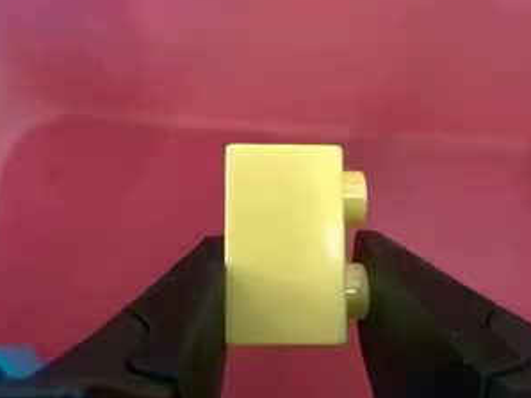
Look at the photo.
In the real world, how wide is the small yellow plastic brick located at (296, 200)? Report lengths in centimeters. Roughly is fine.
2cm

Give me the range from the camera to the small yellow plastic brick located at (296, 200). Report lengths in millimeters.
91mm

